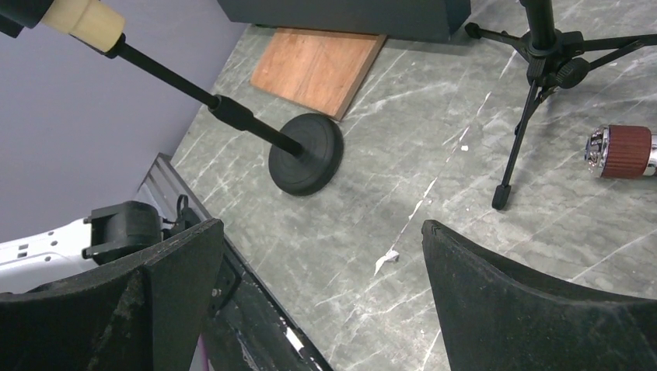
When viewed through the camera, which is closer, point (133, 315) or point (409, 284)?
point (133, 315)

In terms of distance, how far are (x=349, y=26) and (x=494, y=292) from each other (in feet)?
1.337

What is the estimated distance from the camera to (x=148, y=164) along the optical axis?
2.284 ft

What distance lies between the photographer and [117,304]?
7.8cm

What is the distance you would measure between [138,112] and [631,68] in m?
0.712

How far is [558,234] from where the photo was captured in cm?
25.6

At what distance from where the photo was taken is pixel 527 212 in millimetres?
274

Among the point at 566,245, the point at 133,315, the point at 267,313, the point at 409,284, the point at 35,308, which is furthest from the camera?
the point at 267,313

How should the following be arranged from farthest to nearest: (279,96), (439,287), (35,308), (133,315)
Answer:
1. (279,96)
2. (439,287)
3. (133,315)
4. (35,308)

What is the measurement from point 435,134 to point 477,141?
0.142 feet

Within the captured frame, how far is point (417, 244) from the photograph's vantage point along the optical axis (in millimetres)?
322

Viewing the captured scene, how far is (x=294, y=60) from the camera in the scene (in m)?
0.504

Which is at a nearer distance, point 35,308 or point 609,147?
point 35,308

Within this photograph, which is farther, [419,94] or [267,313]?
[267,313]

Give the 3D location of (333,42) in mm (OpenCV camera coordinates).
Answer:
(6, -197, 462)

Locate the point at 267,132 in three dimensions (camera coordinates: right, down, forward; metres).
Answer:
(-0.067, -0.058, 0.371)

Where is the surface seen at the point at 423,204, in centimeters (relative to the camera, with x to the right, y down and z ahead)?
(9.3, 1.9, 33.0)

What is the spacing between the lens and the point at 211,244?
135mm

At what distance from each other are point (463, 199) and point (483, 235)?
3.7 centimetres

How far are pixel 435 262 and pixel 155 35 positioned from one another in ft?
2.159

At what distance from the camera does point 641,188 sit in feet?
0.770

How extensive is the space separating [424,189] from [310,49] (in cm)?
28.2

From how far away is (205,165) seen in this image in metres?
0.591
